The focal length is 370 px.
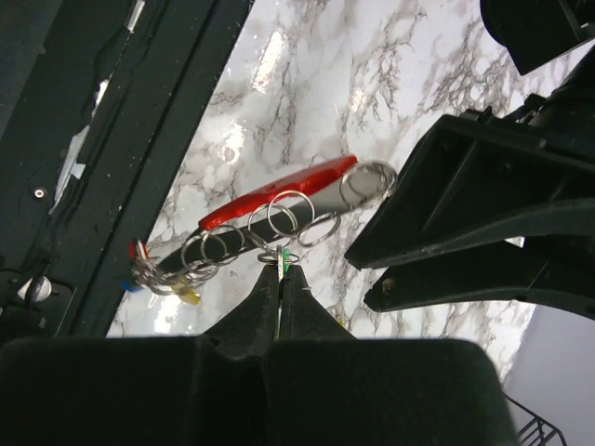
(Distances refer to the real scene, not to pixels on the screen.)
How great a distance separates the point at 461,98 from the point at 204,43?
1.293 feet

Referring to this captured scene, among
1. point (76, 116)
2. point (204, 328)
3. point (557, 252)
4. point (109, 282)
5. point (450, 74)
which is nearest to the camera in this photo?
point (557, 252)

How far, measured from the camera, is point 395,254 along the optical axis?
0.545ft

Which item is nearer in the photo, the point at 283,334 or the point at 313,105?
the point at 283,334

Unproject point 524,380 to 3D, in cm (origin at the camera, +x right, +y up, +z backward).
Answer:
(42.6, -29.5, -68.4)

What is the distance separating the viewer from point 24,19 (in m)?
0.344

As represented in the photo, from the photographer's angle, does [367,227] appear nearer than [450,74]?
Yes

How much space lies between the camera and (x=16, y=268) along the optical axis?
36.6 cm

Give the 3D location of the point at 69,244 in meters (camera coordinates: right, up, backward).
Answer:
(-0.245, -0.021, -0.384)

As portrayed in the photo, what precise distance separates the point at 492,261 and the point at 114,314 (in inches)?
15.32

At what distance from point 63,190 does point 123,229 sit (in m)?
0.070

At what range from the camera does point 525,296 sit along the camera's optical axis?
0.194 metres

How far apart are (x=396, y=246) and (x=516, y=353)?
69.8 cm

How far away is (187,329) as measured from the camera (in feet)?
1.457

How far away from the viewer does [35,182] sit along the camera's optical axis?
1.189ft

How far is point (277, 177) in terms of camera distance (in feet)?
1.529

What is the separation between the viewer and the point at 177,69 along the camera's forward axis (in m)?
0.404

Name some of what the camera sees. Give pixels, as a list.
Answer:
- green-tagged key (285, 257)
